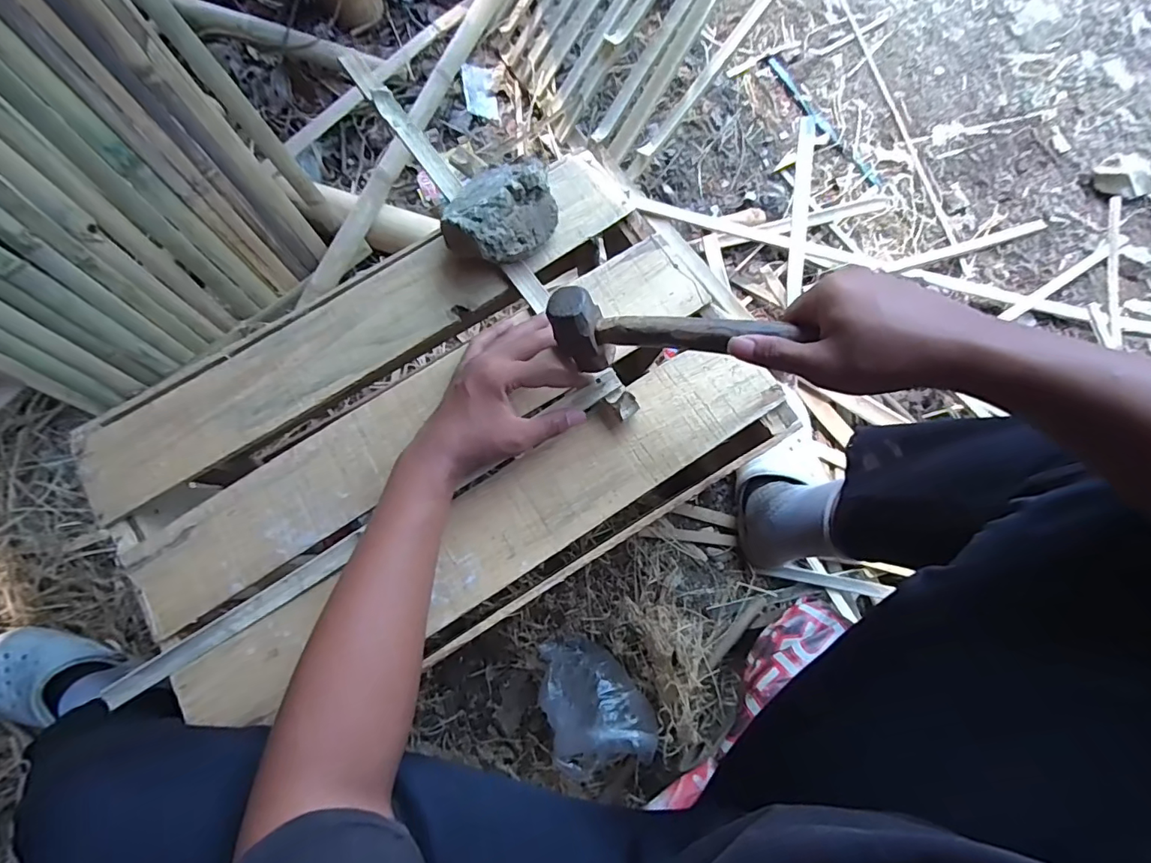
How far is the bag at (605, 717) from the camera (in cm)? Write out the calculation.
Opposite edges: (551, 640), (587, 781)
True size ~ 19.4 cm
Apparent size = sqrt((587 - 551)**2 + (781 - 640)**2) = 146 px
Focal length ~ 510 px
Distance = focal length * true size / apparent size = 510 * 19.4 / 146 = 67.8 cm
